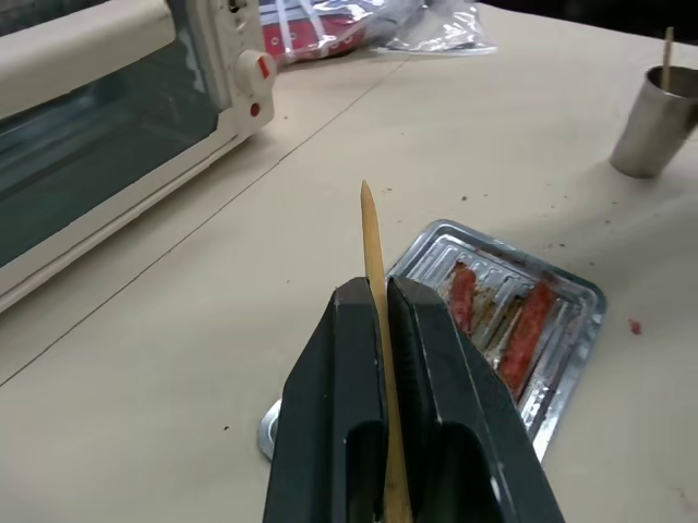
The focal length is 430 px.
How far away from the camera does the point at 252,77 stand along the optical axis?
352 mm

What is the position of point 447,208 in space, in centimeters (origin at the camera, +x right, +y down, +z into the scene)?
(8.9, -4.9, 37.7)

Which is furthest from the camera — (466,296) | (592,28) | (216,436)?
(592,28)

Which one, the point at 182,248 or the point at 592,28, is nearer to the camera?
the point at 182,248

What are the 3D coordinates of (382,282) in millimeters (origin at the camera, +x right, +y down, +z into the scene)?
(8, 4, 101)

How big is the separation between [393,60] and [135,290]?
1.471 feet

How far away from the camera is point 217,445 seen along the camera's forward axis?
0.25 meters

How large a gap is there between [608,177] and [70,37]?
43.0 centimetres

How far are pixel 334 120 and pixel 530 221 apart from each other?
244 millimetres

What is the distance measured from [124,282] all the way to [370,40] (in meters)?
0.45

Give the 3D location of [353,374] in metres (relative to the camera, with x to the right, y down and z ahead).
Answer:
(0.001, 0.016, 0.065)

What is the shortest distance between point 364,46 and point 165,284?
1.486 feet

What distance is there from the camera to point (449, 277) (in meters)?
0.32

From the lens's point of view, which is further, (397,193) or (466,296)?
(397,193)

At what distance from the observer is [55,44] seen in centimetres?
21.2

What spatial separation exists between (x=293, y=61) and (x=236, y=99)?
0.662 ft

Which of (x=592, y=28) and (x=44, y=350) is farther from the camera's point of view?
(x=592, y=28)

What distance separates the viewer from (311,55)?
0.54 metres

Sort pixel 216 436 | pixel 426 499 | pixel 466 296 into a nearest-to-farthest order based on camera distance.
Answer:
1. pixel 426 499
2. pixel 216 436
3. pixel 466 296

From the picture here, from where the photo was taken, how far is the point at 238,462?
0.789 ft

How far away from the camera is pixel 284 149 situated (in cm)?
44.8

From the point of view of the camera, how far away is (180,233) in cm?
36.7

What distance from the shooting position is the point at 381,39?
1.906 ft
